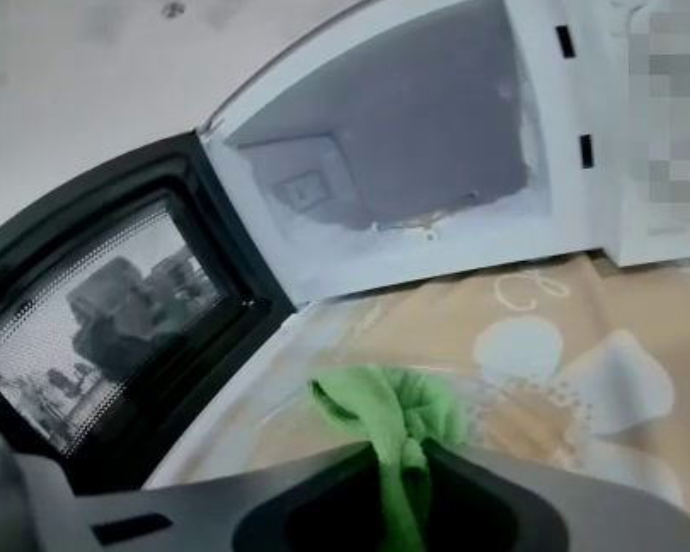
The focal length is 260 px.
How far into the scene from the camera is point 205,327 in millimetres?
262

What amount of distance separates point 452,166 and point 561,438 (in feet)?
1.189

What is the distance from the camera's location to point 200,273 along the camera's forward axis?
0.875 ft

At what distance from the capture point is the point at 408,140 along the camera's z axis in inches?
14.43

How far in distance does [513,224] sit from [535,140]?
73 mm

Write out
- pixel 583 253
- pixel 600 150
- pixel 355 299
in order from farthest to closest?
pixel 355 299, pixel 583 253, pixel 600 150

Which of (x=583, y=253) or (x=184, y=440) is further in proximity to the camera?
(x=184, y=440)

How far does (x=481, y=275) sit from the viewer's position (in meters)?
0.222

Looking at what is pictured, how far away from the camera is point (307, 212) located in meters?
0.409

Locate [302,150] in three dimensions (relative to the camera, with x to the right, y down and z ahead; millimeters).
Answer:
(-70, -195, 396)

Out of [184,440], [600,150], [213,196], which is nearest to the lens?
[600,150]

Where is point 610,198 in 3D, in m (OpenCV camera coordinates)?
(0.180, -0.064, 0.119)

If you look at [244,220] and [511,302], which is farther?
[244,220]

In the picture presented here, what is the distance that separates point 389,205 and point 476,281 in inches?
9.98

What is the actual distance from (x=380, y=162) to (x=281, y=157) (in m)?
0.159

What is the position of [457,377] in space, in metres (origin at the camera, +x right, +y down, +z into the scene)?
(0.068, 0.062, 0.138)

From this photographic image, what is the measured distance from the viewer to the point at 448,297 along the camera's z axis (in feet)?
0.717

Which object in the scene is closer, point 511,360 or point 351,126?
point 511,360

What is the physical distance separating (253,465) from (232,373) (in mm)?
119

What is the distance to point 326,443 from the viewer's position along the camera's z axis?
14.5 centimetres

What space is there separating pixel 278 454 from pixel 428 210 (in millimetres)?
362

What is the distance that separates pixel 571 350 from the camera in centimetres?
10.8

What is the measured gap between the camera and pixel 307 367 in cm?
23.1
